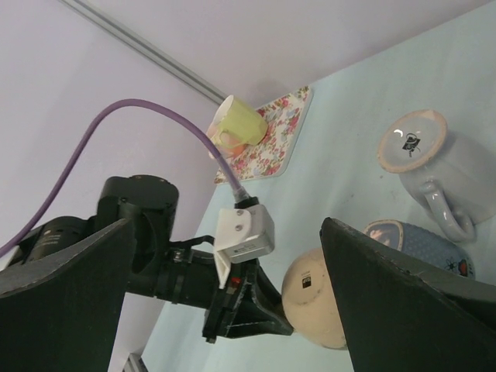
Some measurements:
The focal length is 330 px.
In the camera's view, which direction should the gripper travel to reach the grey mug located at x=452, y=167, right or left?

Right

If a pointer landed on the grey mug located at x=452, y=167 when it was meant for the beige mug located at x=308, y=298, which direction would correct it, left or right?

Left

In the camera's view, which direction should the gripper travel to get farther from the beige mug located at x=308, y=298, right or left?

Left

